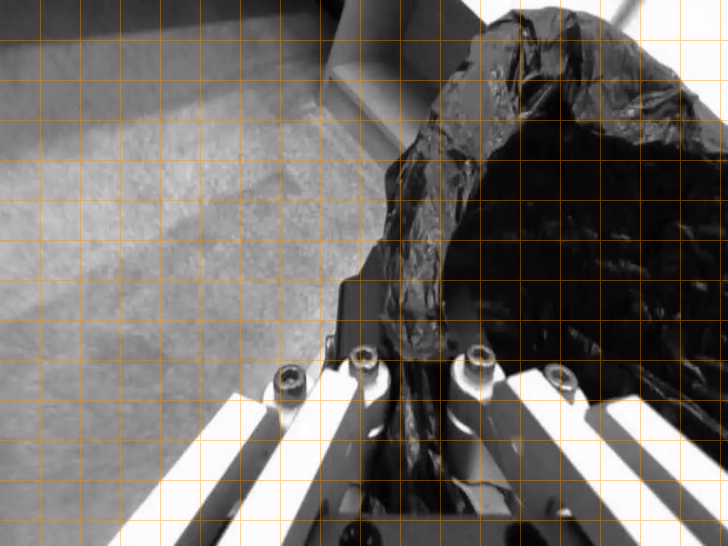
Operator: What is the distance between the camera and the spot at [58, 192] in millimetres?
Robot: About 436mm.
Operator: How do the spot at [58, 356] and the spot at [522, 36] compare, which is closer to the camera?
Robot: The spot at [522, 36].
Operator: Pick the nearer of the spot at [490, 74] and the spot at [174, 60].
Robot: The spot at [490, 74].
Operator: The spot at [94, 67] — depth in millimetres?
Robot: About 557mm.
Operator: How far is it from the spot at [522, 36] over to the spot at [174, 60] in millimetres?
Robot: About 686mm.
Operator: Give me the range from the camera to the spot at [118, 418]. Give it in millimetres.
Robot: About 354mm.
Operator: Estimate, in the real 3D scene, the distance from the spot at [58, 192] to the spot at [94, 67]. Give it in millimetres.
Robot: About 207mm.
